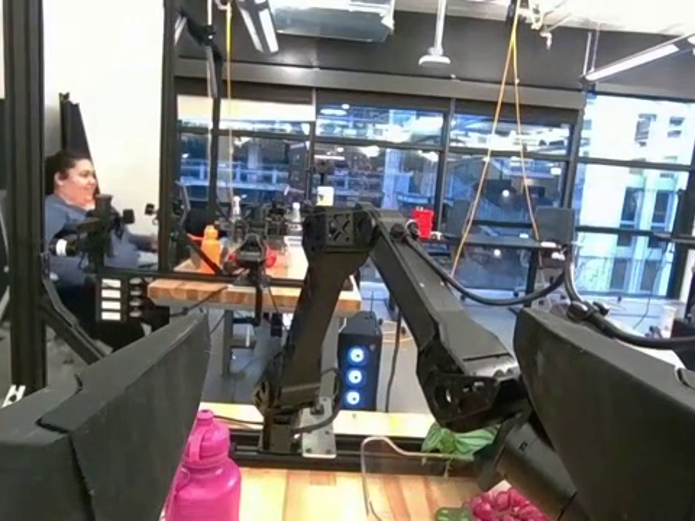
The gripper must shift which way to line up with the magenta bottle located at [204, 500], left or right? That's left.
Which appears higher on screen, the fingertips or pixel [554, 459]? In the image, the fingertips appear higher than pixel [554, 459].
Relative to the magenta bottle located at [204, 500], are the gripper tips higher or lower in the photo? The gripper tips are higher in the photo.
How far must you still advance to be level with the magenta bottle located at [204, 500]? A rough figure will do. Close to 22 centimetres.
